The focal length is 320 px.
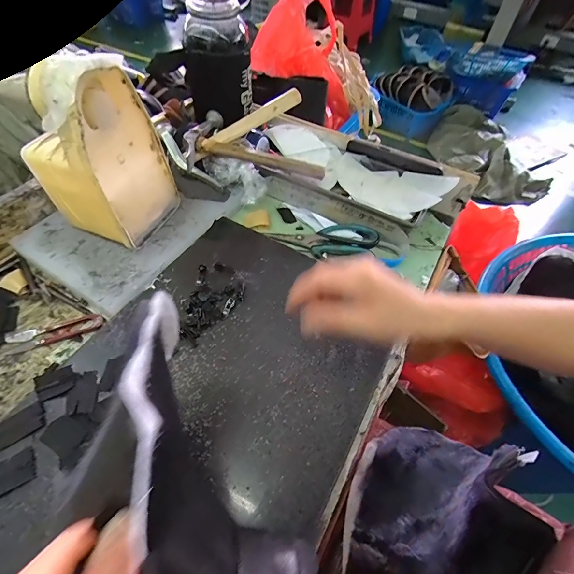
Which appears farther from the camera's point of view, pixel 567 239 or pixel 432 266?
pixel 567 239

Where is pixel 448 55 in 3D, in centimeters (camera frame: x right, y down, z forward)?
(85.8, -122.7, 171.6)

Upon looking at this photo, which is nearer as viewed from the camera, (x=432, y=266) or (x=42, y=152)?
(x=42, y=152)

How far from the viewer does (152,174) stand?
43.4 centimetres

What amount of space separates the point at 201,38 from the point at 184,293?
1.229ft

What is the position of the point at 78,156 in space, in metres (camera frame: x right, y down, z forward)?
(-0.213, -0.134, 0.331)

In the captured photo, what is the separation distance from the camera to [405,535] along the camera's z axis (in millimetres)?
326

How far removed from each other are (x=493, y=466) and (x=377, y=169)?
435 mm

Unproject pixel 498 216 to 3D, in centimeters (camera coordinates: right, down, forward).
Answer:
(49.3, -16.4, 75.4)

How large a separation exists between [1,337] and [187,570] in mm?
386

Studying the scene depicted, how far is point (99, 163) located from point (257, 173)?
229 millimetres

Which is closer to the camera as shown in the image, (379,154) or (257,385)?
(257,385)

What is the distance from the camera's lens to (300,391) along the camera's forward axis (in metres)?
0.344

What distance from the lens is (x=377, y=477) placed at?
14.80 inches

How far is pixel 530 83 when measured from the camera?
6.295ft

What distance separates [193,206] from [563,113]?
2501 mm

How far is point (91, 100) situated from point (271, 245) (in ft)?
0.844

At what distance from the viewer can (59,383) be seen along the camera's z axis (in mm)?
333

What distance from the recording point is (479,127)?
6.377 ft

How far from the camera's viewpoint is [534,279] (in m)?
0.594

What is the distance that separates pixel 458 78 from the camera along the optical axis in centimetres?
183.8

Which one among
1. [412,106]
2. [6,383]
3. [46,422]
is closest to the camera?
[46,422]

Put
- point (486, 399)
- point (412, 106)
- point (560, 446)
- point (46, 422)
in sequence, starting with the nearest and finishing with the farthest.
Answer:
point (46, 422) → point (560, 446) → point (486, 399) → point (412, 106)
